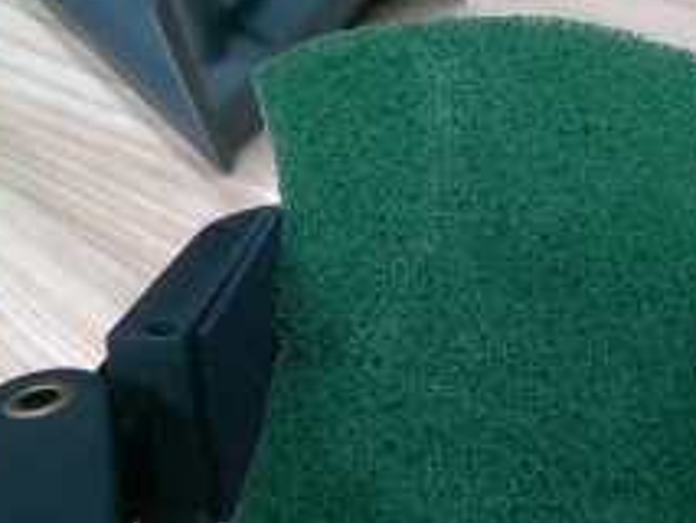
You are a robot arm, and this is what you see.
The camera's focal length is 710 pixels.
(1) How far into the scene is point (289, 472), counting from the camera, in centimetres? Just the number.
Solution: 8.4
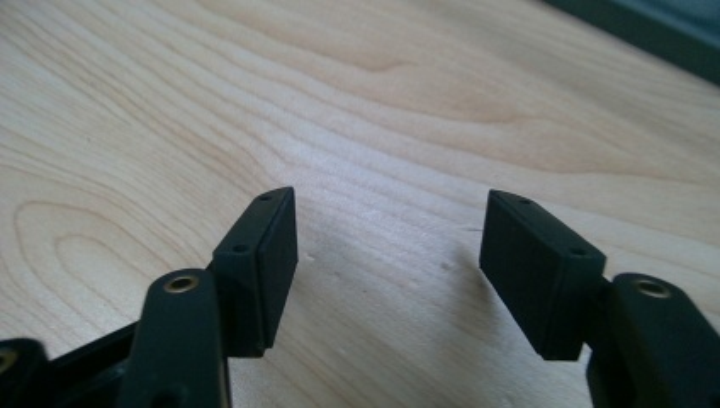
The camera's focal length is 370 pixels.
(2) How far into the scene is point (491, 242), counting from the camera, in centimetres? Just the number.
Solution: 9.1
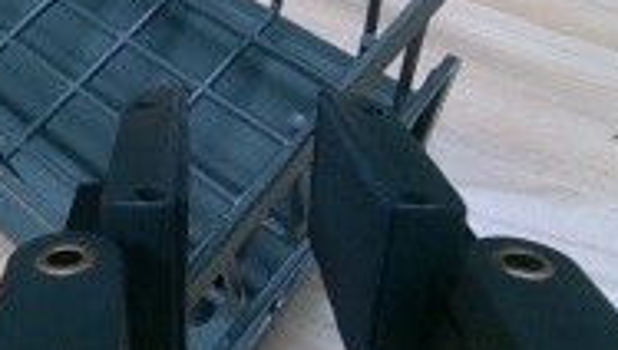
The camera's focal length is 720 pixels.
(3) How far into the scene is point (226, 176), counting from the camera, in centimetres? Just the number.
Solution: 20.8
